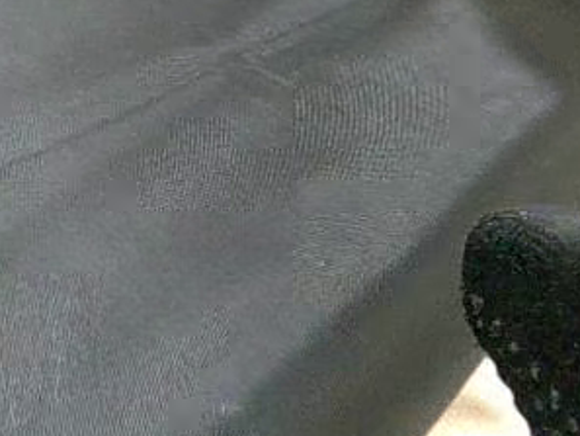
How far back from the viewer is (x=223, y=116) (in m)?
0.182

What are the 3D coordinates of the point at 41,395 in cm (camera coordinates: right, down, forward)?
(-4.1, 2.9, 12.6)

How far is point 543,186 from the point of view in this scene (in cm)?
21.1

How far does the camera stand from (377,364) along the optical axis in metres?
0.161

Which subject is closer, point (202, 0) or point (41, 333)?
point (41, 333)

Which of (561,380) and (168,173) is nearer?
(561,380)

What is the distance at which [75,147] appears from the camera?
0.529 feet

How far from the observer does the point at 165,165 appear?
0.547ft

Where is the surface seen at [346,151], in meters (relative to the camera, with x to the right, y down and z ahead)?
(0.013, -0.016, 0.189)

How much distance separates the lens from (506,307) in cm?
9.7

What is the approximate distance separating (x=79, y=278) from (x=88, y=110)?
0.145ft

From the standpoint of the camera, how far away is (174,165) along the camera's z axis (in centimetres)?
16.8

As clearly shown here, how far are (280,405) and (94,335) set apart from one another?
35 mm

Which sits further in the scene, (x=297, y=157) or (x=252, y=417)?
(x=297, y=157)

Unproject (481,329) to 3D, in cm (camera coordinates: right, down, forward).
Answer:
(2.3, 1.4, 10.2)

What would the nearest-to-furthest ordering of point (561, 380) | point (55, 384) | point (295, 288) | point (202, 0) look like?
point (561, 380) → point (55, 384) → point (295, 288) → point (202, 0)

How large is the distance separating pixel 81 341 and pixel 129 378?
0.035 ft

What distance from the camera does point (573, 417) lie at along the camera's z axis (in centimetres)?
8.5

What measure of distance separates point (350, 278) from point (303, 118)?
1.78 inches

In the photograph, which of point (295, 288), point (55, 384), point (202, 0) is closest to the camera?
point (55, 384)

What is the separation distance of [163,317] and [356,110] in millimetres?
82

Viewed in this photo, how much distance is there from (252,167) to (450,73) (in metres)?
0.077

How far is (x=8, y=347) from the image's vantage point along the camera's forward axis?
5.08 inches
